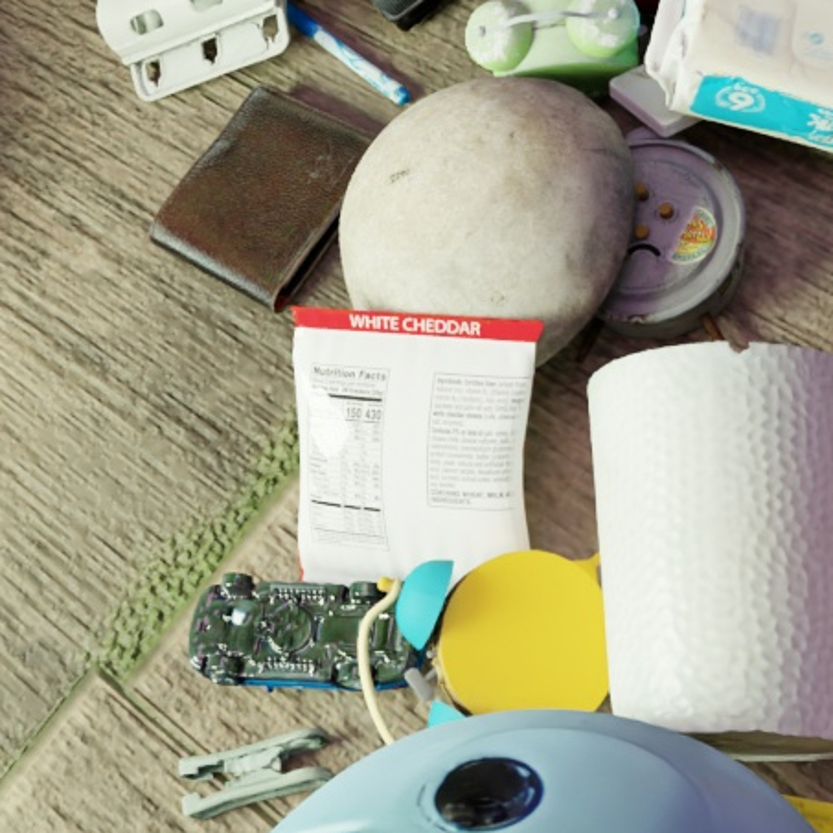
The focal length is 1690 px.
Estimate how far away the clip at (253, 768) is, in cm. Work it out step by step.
Endpoints: (181, 805), (328, 769)
True span ≈ 7.4 cm
Span in the image = √((328 − 181)² + (805 − 769)²) = 151 px
Depth = focal length × true span ÷ span in the image = 1690 × 7.4 ÷ 151 = 82.8 cm
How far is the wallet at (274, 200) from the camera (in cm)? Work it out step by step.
Endpoints: (315, 108), (216, 278)
True span ≈ 11.4 cm
Span in the image = √((315 − 216)² + (278 − 108)²) = 197 px
Depth = focal length × true span ÷ span in the image = 1690 × 11.4 ÷ 197 = 97.8 cm
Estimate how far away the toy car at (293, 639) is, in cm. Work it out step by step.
Endpoints: (188, 637), (424, 653)
True span ≈ 11.6 cm
Span in the image = √((424 − 188)² + (653 − 637)²) = 237 px
Depth = focal length × true span ÷ span in the image = 1690 × 11.6 ÷ 237 = 82.7 cm
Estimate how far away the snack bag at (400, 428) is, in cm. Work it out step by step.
Endpoints: (404, 314), (404, 577)
True span ≈ 13.0 cm
Span in the image = 577 − 314 = 263 px
Depth = focal length × true span ÷ span in the image = 1690 × 13.0 ÷ 263 = 83.5 cm
